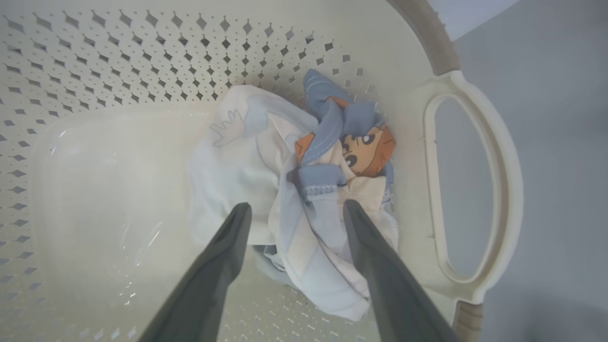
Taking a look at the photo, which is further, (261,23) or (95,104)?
(95,104)

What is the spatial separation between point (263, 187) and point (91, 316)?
0.18m

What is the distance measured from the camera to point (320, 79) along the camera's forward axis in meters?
0.15

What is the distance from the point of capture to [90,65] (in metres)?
0.13

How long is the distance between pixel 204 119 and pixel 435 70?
0.574 feet

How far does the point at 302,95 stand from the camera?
0.561ft

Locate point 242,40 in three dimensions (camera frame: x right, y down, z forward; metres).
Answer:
(-0.035, -0.070, 0.134)

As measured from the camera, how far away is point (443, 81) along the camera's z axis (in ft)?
0.36

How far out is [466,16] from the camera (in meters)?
0.21

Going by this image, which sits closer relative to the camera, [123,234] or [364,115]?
[364,115]

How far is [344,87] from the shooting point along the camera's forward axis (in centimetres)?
15.1

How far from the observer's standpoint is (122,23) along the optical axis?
0.11 m

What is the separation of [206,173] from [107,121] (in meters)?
0.11

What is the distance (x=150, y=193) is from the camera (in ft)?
0.68

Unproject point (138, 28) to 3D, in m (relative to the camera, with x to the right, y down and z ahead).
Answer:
(-0.082, -0.068, 0.115)

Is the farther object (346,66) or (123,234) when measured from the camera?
(123,234)

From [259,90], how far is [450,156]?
10.68 inches
